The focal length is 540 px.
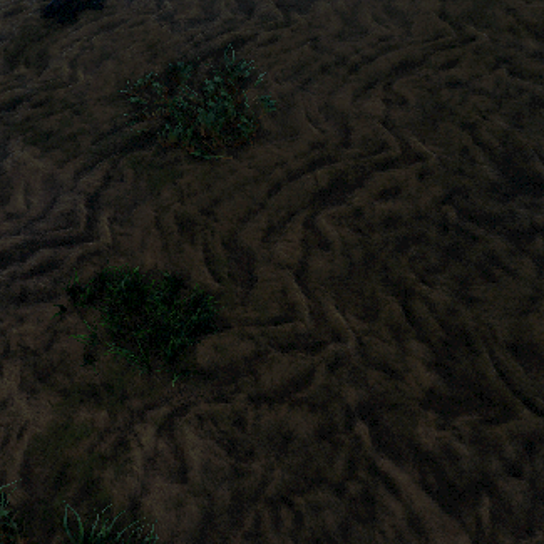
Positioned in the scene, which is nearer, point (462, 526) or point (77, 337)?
point (462, 526)

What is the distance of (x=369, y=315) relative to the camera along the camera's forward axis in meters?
2.67

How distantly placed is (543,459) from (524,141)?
1895mm

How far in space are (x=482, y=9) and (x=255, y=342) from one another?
343cm

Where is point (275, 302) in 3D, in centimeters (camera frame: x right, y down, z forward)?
(0, 13, 268)

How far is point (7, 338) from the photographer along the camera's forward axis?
7.67 feet

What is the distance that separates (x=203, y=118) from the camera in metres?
3.57

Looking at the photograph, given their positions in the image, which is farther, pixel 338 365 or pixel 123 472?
pixel 338 365

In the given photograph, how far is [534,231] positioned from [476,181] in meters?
0.42

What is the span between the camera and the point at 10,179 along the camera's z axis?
3369 mm

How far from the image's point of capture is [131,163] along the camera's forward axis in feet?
11.3

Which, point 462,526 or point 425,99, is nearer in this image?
point 462,526

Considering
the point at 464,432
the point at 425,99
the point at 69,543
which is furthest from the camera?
the point at 425,99

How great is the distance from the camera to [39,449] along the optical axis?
199 centimetres

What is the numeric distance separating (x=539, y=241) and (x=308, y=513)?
1.78 meters

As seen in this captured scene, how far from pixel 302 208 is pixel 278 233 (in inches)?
9.6

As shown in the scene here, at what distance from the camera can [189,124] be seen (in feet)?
12.1

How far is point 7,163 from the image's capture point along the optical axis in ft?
11.3

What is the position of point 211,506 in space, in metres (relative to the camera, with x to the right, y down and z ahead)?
(-0.22, 0.78, 1.97)

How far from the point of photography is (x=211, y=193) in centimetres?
326

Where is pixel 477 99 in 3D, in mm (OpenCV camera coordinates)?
(1316, -1149, 3664)

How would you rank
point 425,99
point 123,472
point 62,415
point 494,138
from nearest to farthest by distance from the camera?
point 123,472 < point 62,415 < point 494,138 < point 425,99

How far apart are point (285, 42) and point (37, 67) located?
2.25 meters
